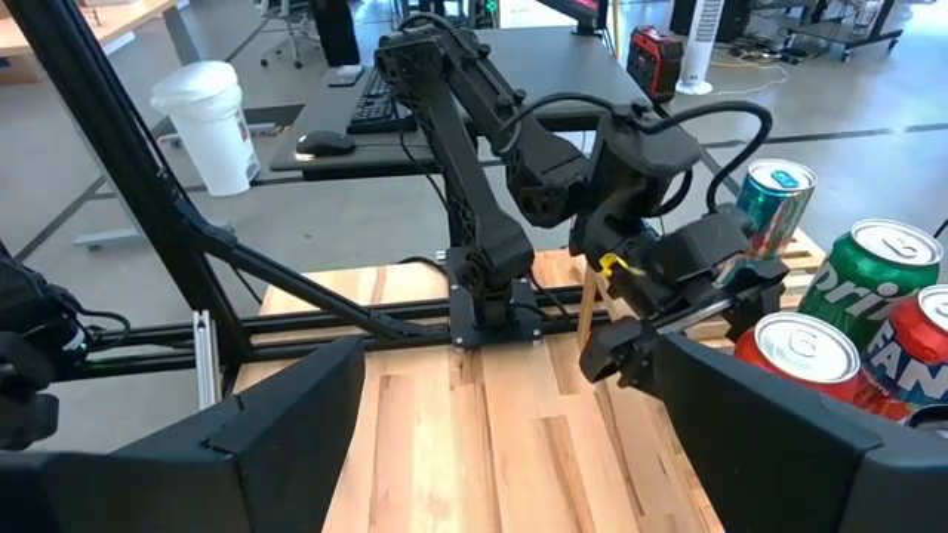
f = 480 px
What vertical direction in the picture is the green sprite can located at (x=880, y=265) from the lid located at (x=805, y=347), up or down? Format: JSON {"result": "up"}
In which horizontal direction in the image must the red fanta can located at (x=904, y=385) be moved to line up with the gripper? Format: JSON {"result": "left"}
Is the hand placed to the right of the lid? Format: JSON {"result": false}
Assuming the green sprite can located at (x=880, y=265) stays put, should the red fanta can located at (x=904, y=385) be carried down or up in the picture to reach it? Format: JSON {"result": "up"}
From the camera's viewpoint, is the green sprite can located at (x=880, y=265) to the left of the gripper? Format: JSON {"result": false}
